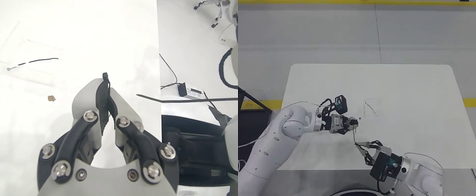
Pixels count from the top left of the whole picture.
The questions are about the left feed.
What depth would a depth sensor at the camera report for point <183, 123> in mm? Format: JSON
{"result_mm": 716}
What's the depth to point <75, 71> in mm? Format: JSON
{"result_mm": 255}
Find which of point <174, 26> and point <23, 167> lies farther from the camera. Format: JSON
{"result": "point <174, 26>"}
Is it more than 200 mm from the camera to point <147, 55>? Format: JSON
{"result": true}
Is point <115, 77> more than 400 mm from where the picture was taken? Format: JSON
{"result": false}
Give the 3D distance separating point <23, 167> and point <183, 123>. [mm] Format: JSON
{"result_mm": 735}
